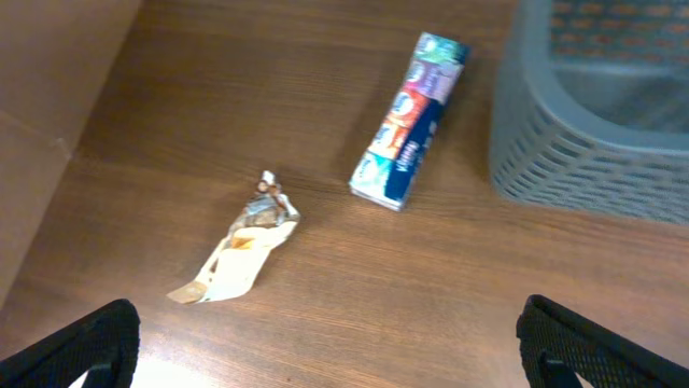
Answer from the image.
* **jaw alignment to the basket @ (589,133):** Right: 15.4 cm / up: 1.1 cm.
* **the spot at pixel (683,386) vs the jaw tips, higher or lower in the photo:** Lower.
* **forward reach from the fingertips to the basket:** 14.3 cm.
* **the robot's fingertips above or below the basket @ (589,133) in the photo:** Below.
